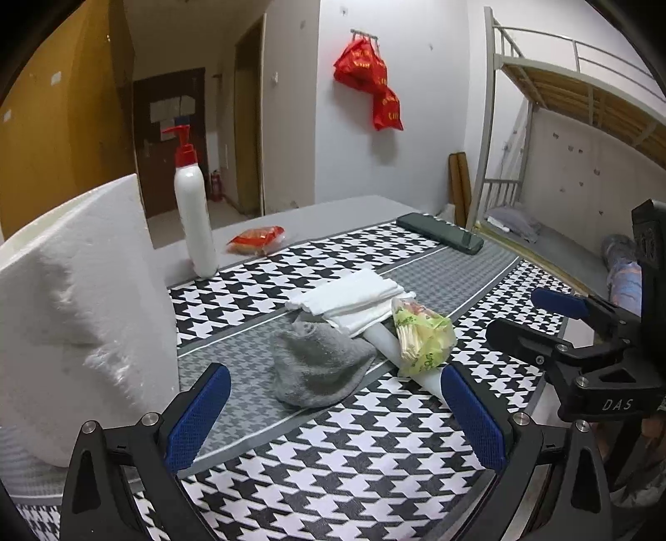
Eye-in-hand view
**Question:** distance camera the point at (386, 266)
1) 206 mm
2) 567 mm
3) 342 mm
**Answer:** 3

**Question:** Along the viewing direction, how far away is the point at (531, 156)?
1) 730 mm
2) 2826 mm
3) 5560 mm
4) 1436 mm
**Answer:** 4

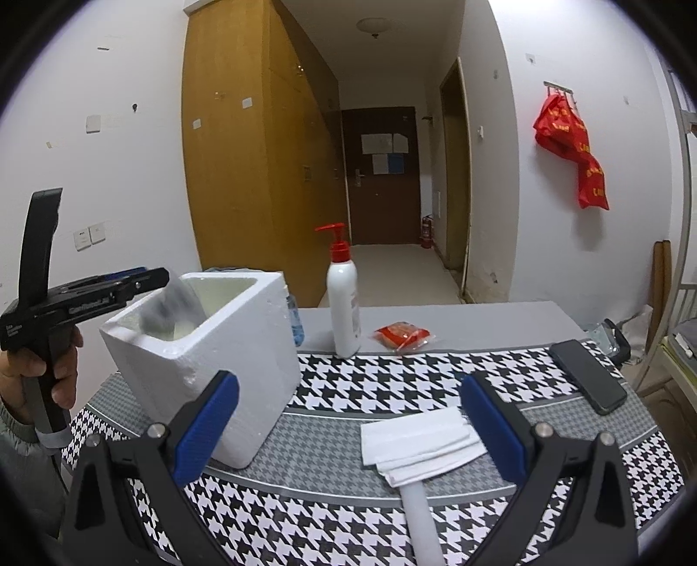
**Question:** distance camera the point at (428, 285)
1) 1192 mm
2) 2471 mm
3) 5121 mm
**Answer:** 2

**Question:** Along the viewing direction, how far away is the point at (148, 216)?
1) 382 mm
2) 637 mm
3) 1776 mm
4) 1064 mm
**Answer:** 4

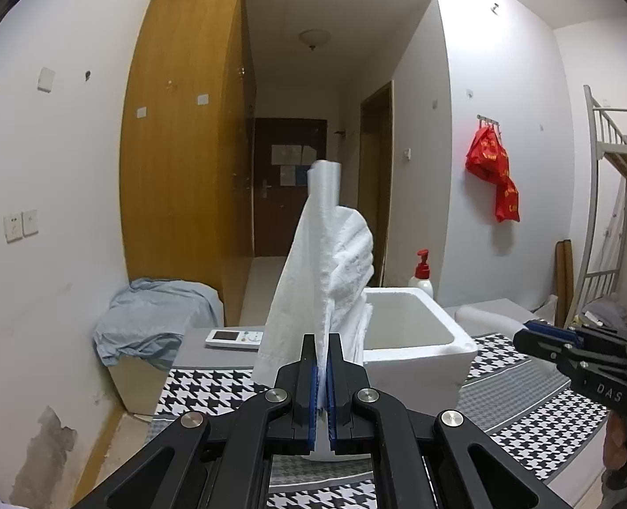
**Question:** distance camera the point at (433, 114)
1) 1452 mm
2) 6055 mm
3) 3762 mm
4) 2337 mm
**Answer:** 1

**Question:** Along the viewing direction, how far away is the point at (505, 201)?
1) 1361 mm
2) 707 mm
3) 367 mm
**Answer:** 1

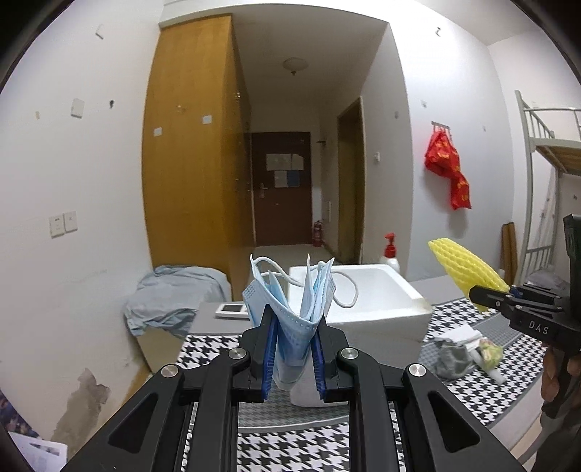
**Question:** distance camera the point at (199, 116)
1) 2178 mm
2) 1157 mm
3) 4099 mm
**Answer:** 2

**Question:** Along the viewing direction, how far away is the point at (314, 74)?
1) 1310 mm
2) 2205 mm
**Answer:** 2

